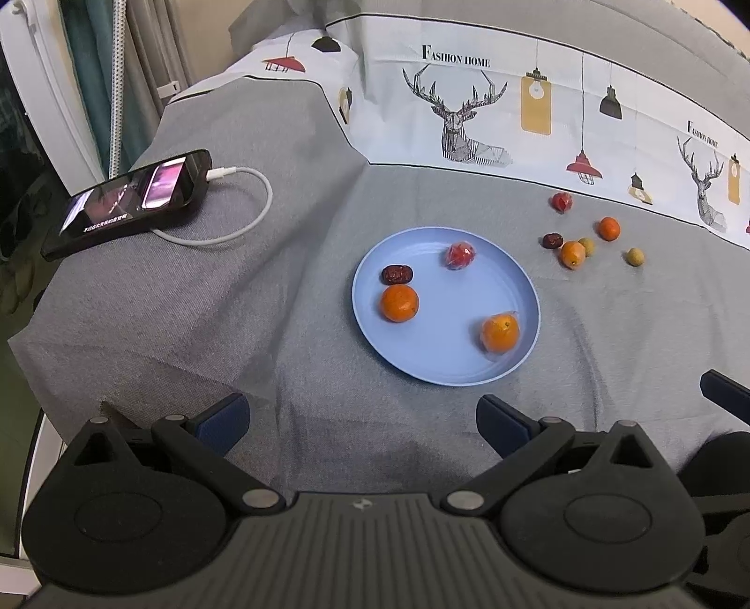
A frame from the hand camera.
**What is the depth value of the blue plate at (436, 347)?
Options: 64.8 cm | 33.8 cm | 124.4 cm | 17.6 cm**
33.8 cm

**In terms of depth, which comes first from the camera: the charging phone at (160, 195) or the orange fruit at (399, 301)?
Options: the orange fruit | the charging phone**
the charging phone

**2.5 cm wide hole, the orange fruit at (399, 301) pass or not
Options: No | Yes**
No

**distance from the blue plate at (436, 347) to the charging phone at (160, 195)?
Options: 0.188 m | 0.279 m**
0.279 m

